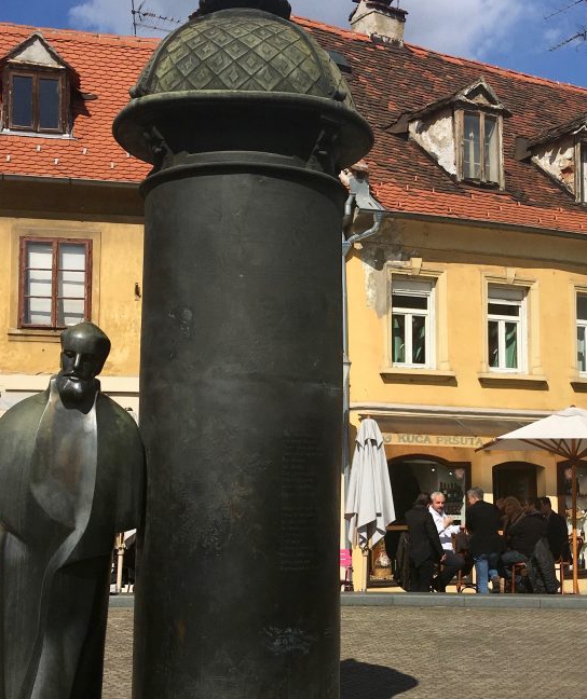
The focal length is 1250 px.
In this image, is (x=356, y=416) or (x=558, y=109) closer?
(x=356, y=416)

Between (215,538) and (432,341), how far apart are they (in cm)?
1775

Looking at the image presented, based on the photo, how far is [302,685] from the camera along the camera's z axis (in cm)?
536

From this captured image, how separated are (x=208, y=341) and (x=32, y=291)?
16.2m

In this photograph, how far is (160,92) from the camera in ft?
18.9

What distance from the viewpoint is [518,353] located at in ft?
77.9

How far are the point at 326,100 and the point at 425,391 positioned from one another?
1694cm

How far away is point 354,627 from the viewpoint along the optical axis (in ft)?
42.4

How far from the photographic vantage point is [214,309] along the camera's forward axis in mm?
5515

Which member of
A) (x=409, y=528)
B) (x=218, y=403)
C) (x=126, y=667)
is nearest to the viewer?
(x=218, y=403)

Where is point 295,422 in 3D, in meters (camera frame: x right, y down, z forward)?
(0.01, 0.32, 5.51)

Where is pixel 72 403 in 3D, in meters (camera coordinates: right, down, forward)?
(-0.91, 0.23, 5.23)

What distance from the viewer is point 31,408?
526 cm

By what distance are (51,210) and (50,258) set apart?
32.0 inches

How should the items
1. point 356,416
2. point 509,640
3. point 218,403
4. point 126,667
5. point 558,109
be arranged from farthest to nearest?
point 558,109 > point 356,416 > point 509,640 > point 126,667 > point 218,403

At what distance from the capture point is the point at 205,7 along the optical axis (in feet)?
20.5

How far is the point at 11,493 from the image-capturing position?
5130 millimetres

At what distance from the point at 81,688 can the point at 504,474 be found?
61.4 feet

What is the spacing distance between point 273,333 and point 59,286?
16194 mm

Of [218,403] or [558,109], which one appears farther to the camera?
[558,109]

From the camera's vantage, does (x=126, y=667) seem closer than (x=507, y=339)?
Yes

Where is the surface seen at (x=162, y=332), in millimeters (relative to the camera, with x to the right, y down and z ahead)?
(-584, -75, 5601)

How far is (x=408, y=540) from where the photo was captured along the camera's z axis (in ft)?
55.8
